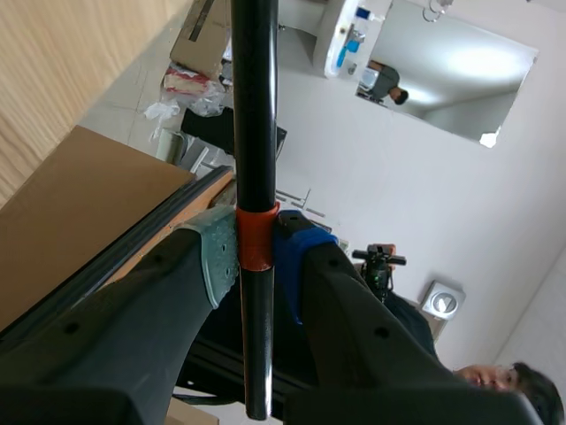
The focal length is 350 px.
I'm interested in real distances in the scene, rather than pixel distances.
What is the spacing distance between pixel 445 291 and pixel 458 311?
0.190 m

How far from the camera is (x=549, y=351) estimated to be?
203.8 centimetres

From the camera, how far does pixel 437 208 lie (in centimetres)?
223.2

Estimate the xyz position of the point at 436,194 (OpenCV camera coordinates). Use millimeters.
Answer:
(949, -102, 2214)

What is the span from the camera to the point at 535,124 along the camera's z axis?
2.051 meters

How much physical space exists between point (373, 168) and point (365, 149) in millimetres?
136

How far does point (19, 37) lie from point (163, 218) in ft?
0.990

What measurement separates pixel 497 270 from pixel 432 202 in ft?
2.079

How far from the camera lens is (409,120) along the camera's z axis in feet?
7.051

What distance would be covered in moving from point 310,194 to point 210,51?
1067 mm

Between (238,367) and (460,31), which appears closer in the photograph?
(238,367)

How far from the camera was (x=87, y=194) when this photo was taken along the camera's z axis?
58.8 cm

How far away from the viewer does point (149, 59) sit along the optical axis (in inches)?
60.17

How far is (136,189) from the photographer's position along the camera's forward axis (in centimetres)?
64.3

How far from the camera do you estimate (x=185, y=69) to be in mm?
1715

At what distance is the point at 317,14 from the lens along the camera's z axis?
1823mm

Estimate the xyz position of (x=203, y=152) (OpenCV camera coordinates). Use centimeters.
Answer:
(-51.5, -35.0, 210.4)

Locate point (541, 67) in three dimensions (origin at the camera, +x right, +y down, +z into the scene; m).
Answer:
(1.476, -0.831, 1.990)

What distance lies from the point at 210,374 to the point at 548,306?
229.2 cm

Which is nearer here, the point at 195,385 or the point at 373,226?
the point at 195,385

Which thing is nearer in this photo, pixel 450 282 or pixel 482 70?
pixel 482 70
